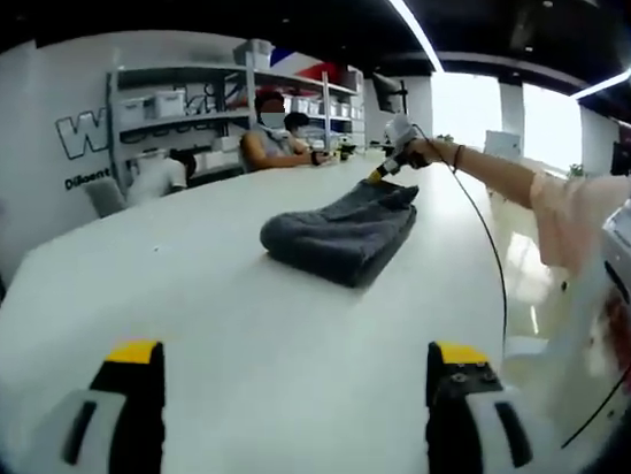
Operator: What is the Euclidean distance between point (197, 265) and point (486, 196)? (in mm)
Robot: 957 mm
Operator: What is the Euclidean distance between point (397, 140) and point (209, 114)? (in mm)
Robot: 2148 mm
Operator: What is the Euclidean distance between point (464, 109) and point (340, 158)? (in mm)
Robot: 4824 mm
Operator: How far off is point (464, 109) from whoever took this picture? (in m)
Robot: 4.199 m
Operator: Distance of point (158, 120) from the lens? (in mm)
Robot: 1547 mm
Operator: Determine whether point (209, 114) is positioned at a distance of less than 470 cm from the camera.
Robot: yes
